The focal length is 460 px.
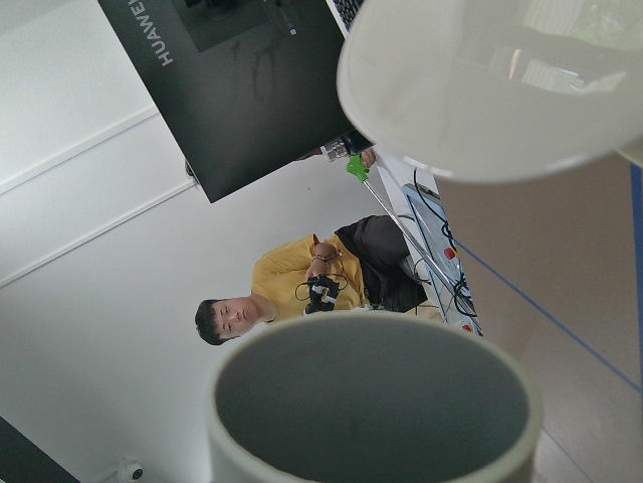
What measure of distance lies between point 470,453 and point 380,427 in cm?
3.0

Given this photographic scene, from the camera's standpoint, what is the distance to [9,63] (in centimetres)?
215.1

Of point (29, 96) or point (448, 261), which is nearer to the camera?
point (448, 261)

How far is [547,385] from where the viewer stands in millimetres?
791

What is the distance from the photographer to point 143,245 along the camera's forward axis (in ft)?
8.736

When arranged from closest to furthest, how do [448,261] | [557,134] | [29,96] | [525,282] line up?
[557,134]
[525,282]
[448,261]
[29,96]

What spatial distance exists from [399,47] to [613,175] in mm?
353

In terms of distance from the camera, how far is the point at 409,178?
4.146 feet

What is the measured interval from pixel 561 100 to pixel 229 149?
2.243 feet

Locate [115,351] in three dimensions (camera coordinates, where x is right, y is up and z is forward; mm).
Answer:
(-1286, -691, 2875)

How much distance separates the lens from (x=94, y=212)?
8.262 feet

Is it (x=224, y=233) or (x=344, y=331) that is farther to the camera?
(x=224, y=233)

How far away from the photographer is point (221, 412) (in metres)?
0.126

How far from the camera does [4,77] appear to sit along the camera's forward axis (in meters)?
2.167

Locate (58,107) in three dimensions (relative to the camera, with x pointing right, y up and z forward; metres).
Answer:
(-1.295, 0.651, 2.274)

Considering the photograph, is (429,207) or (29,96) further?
(29,96)

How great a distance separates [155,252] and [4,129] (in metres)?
0.949

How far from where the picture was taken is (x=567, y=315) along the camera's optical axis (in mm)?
597

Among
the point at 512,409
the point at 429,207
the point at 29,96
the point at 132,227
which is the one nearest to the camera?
the point at 512,409

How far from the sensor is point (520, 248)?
62.0 cm

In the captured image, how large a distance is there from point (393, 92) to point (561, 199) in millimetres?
433

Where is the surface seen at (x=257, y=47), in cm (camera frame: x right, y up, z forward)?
(-10.2, 30.0, 72.5)

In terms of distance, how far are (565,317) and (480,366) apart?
1.785 feet
